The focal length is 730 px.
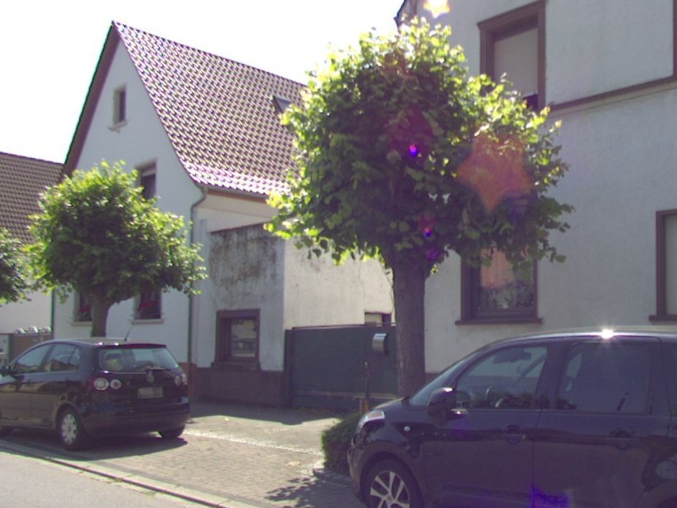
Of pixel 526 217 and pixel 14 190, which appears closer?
pixel 526 217

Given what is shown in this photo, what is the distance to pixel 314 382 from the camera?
15.3m

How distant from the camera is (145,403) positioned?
35.4 ft

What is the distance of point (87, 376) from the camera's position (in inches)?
413

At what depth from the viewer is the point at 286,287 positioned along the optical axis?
53.4ft

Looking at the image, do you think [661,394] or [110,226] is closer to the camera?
[661,394]

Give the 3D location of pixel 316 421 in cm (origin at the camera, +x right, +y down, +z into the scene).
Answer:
(-38, 301, 1356)

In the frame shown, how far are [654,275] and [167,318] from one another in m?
13.5

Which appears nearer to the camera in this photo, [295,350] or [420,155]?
[420,155]

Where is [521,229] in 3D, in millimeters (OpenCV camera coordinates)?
(2054, -281, 8072)

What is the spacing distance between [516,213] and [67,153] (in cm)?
1984

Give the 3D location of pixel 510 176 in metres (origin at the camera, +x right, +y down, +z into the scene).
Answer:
(1.92, -0.83, 8.03)

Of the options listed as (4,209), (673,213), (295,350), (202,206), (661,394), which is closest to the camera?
(661,394)

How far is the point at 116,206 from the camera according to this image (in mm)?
15095

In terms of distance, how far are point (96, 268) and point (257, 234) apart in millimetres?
3677

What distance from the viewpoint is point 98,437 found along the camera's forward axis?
34.5 ft

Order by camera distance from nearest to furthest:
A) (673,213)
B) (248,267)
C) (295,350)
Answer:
(673,213)
(295,350)
(248,267)

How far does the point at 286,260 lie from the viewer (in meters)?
16.3

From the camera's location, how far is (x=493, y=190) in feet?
26.4

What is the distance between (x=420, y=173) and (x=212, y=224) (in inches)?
463

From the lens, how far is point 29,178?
3489cm

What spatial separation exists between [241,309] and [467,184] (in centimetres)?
1015

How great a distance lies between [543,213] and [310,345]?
8.13 metres
